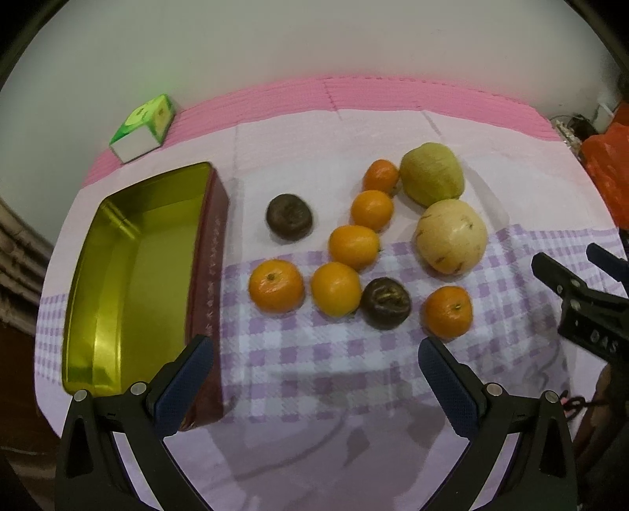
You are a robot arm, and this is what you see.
> What distance is there between the green pear-like fruit located at (431, 175) and the pale yellow round fruit located at (451, 241)? Tell me briefly.
It's about 0.06 m.
> Does the open gold tin located at (118, 283) appear closer to the camera than the green pear-like fruit located at (431, 175) in this picture? True or false?
false
> Measure the straight-line distance from pixel (210, 361) to the open gold tin located at (118, 283). Tell me briefly.
~0.21 m
> How much farther off is pixel (156, 135) than pixel (271, 250)? Tell me briefly.
The gap is 0.09 m.
> Judging by depth only, is pixel (354, 328) nearer to the viewer than pixel (210, 361)? True or false?
false
